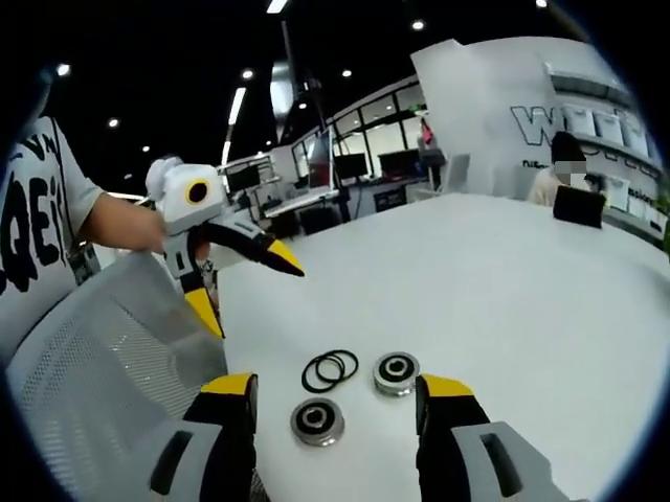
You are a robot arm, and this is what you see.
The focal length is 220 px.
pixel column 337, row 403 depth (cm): 17.1
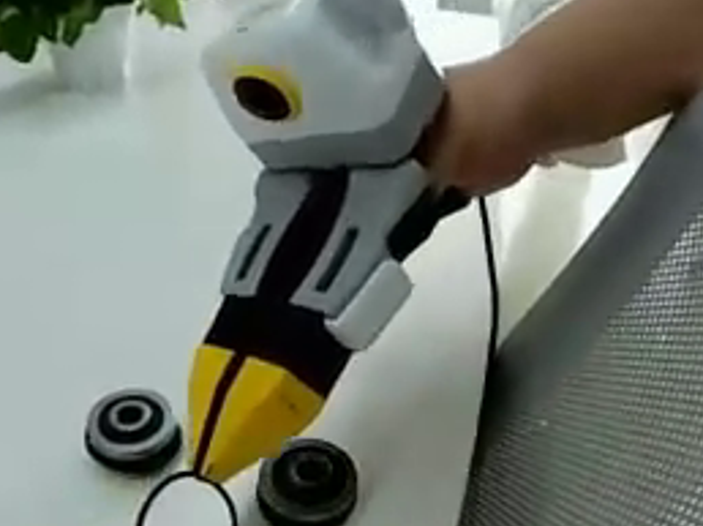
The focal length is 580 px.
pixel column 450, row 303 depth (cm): 37.5
